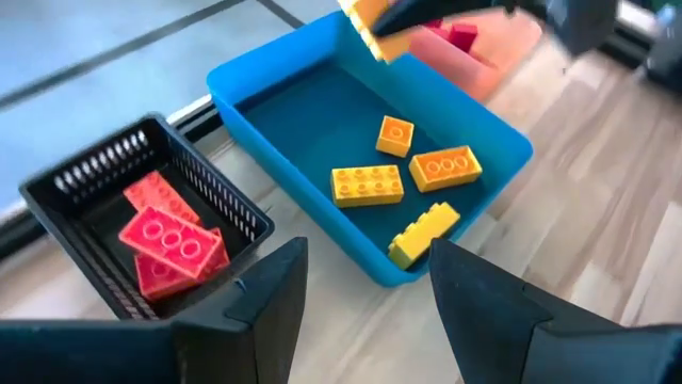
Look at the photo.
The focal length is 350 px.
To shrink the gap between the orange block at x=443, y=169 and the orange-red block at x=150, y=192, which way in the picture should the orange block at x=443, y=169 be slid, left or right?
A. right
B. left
B
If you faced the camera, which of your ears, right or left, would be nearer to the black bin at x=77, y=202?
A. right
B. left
A
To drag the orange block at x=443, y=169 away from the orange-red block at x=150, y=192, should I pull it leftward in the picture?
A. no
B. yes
A
